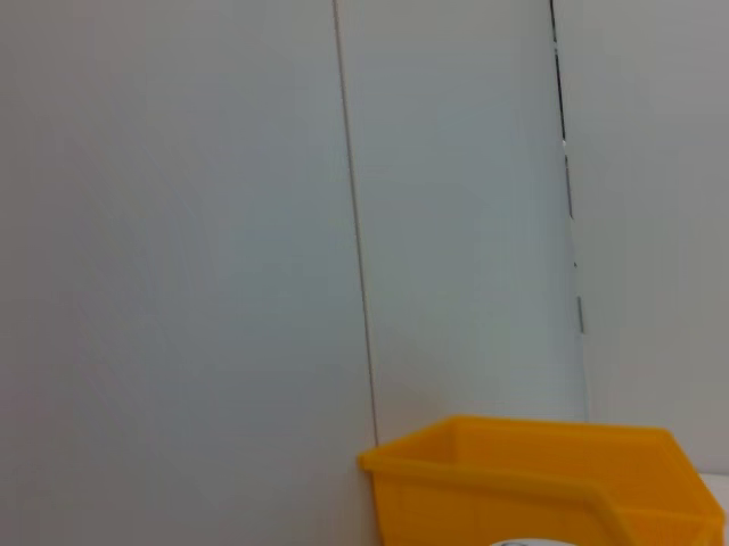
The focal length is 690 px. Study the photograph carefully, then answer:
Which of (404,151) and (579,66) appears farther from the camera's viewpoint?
(579,66)

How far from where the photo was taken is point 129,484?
1.245 ft

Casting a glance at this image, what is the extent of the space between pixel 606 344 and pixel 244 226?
0.54 metres

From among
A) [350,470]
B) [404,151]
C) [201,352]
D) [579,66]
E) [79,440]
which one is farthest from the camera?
[579,66]

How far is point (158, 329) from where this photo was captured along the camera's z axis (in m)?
0.40

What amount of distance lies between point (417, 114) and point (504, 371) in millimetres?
273

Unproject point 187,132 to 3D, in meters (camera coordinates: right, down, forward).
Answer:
(-0.103, -0.087, 0.423)

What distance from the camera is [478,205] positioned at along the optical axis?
683 millimetres

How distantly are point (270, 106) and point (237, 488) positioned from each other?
25.3cm

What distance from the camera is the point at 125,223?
38.8 cm

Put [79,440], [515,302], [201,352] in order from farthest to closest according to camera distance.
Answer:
[515,302], [201,352], [79,440]

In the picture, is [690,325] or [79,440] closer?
[79,440]

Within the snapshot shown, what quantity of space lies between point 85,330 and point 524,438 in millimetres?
361

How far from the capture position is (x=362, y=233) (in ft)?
1.78

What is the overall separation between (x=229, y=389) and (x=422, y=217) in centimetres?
25.1

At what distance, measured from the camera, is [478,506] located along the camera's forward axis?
45.6 centimetres

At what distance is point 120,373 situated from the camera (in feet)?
1.25

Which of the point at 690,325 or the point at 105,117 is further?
the point at 690,325

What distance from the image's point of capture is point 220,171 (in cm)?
44.0

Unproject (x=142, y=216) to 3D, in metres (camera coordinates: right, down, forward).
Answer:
(-0.121, -0.034, 0.396)

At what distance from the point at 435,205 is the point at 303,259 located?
0.18 meters

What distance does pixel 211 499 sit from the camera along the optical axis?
420 millimetres

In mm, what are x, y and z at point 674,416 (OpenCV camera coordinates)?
(360, 159, 792)
